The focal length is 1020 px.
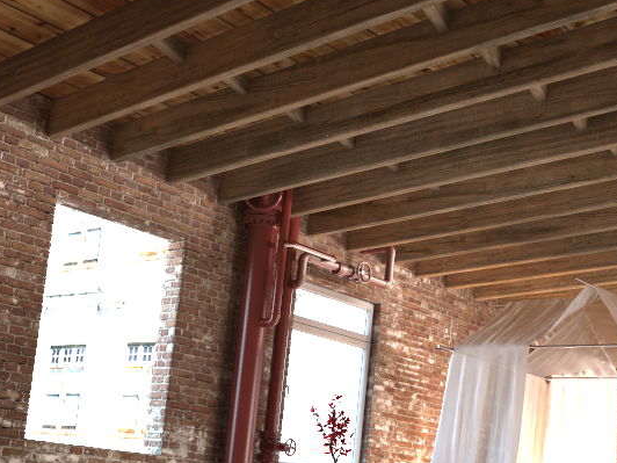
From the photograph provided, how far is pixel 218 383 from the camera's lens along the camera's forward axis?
867 cm

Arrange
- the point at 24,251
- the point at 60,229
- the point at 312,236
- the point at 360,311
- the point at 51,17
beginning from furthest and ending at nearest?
the point at 60,229
the point at 360,311
the point at 312,236
the point at 24,251
the point at 51,17

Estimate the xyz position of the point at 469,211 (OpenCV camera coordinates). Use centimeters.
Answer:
(143, -17, 929)

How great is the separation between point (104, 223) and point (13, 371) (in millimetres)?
20546

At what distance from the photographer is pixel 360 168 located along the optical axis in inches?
312

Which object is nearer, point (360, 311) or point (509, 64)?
point (509, 64)

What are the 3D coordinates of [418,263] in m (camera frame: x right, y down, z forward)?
(1.17, 0.35, 10.99)

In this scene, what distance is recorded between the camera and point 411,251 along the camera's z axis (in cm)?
1035

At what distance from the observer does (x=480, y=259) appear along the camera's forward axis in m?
10.5

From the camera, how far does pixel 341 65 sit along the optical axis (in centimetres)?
662

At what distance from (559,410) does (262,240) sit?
3.66 metres

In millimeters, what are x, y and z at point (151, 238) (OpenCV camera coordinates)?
(-3972, 185, 25947)

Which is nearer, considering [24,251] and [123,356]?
[24,251]

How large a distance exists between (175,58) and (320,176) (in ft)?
6.12

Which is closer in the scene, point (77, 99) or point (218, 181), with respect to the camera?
point (77, 99)

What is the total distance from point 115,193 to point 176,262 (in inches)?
33.9

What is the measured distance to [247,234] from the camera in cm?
912

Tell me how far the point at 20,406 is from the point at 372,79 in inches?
132

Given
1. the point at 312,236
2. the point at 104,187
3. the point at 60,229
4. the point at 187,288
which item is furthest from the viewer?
the point at 60,229

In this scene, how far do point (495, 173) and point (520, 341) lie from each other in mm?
1651

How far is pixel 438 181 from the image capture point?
8.12 metres

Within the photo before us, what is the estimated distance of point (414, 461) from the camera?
35.1 feet

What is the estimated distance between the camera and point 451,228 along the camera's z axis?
937 centimetres
